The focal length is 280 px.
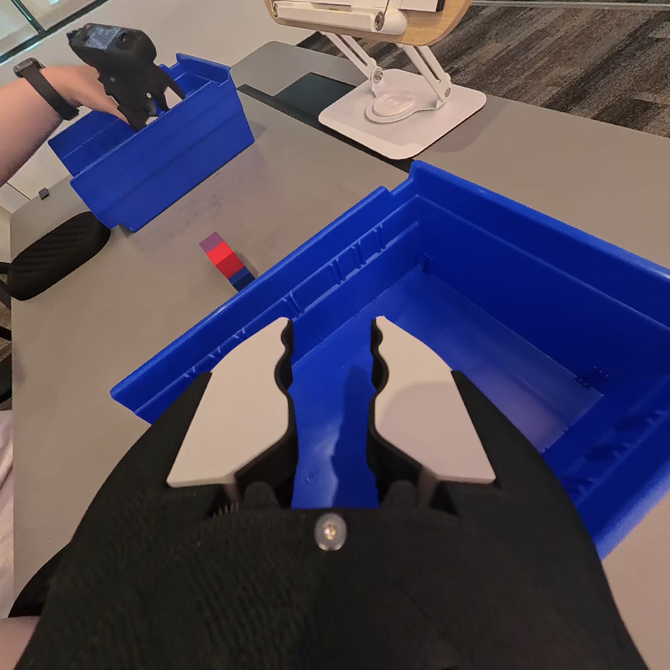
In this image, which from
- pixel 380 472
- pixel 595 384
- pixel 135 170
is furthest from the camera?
pixel 135 170

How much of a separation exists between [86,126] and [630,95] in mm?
2110

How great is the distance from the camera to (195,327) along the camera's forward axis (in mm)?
195

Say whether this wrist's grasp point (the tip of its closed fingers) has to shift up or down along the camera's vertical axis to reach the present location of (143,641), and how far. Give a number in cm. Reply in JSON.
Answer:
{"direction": "down", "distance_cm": 4.9}

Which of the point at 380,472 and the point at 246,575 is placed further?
the point at 380,472

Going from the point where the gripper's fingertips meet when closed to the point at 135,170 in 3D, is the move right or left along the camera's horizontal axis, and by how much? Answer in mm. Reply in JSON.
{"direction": "left", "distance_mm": 292}

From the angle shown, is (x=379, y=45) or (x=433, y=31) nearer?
(x=433, y=31)

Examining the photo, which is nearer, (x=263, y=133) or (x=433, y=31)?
(x=433, y=31)

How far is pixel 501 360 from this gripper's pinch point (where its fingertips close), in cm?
16.4

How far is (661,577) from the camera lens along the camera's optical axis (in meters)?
0.158

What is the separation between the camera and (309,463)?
0.231m

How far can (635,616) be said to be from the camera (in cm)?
15.4

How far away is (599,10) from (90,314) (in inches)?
117.83

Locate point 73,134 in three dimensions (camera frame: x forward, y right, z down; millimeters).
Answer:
(486, -451, -347)

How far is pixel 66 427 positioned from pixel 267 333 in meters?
0.359

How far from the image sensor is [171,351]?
7.59 inches

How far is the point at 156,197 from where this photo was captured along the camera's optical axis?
1.496ft

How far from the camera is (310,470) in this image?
22.9 cm

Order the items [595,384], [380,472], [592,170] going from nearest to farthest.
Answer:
[380,472]
[595,384]
[592,170]

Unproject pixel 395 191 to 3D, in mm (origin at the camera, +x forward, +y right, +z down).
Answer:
(220, 47, -112)

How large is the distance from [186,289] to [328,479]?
0.301m

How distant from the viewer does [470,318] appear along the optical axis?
253mm

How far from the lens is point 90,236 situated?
1.516 ft

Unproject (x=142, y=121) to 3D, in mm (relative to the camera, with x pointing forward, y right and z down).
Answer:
(426, -291, -323)

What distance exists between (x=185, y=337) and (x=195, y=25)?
315.4cm

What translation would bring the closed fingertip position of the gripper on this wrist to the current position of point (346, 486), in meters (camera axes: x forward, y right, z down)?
(0.072, 0.010, 0.124)

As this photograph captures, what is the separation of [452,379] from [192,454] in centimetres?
7.7
